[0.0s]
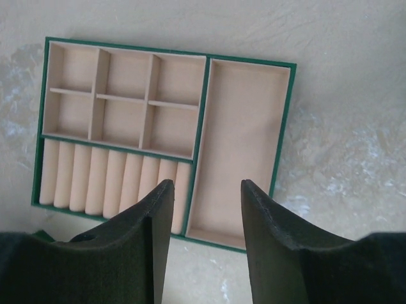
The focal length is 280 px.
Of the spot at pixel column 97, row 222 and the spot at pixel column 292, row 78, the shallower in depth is the spot at pixel column 292, row 78.
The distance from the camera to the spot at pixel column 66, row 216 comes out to 28.0 centimetres.
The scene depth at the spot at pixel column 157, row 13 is 25.0 centimetres.
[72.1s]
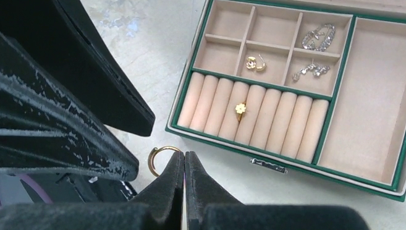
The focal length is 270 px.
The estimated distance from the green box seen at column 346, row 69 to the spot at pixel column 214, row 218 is 28.8 centimetres.
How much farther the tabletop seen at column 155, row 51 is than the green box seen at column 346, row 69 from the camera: 10.0 centimetres.
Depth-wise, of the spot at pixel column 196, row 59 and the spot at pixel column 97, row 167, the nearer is the spot at pixel column 97, row 167.
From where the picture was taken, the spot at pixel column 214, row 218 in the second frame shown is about 3.3 centimetres away.
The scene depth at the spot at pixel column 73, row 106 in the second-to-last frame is 26.9 centimetres.
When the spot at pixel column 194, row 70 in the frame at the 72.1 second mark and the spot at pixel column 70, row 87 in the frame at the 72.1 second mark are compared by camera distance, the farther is the spot at pixel column 194, row 70 in the frame at the 72.1 second mark.
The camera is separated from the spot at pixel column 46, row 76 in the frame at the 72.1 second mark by 8.8 centimetres.
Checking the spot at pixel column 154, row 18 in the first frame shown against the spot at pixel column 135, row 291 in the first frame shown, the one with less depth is the spot at pixel column 135, row 291 in the first frame shown.
